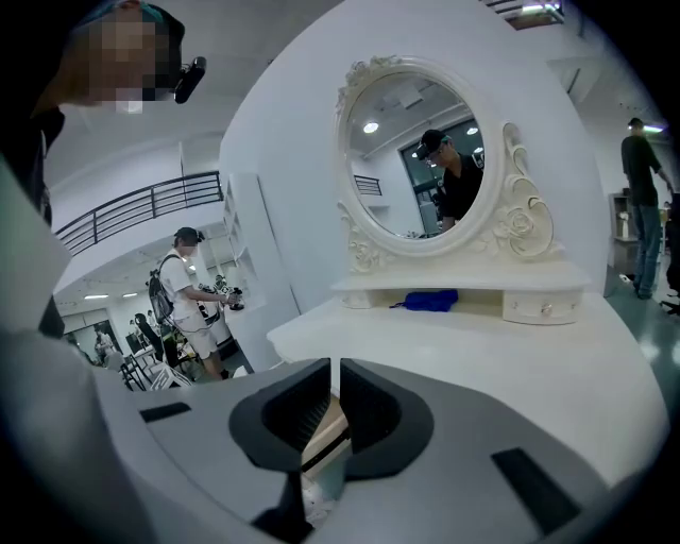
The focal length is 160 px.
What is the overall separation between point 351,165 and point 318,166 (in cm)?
20.5

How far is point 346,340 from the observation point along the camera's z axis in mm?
406

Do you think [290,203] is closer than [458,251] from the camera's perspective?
No

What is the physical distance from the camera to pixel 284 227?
3.713 feet

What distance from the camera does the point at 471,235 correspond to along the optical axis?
328 millimetres

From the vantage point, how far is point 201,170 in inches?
108.54

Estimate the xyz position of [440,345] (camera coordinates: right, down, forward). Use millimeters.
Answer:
(208, 130, 273)

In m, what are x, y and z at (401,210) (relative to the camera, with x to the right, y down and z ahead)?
(0.220, -0.235, 0.492)

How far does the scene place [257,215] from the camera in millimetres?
1231

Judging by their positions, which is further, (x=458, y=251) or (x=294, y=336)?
(x=294, y=336)

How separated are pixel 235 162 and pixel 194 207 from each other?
1.745 m

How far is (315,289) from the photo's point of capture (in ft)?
3.570

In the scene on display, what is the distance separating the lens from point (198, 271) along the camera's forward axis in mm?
2506

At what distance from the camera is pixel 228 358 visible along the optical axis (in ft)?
6.175

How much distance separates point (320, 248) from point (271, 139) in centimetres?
89.4

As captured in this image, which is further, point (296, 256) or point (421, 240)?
point (296, 256)

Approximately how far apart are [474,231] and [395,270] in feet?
0.906
